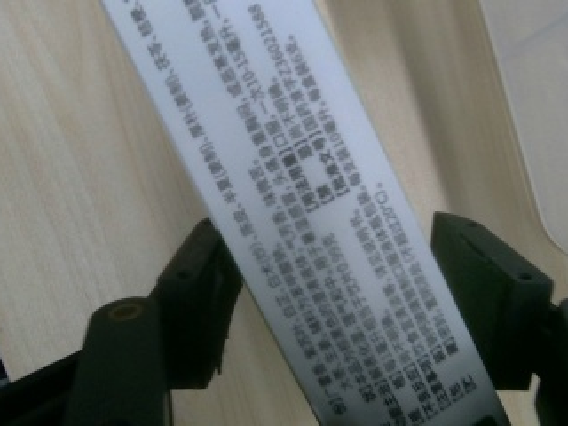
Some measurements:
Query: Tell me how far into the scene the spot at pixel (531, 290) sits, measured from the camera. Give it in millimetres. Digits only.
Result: 67
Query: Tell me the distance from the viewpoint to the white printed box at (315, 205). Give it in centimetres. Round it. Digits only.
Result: 6
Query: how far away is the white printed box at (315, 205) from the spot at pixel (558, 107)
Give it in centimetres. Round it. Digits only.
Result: 13
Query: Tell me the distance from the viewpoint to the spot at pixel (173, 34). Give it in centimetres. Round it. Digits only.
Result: 6
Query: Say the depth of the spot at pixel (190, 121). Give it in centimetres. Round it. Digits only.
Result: 6
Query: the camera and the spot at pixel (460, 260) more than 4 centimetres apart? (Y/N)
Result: Y
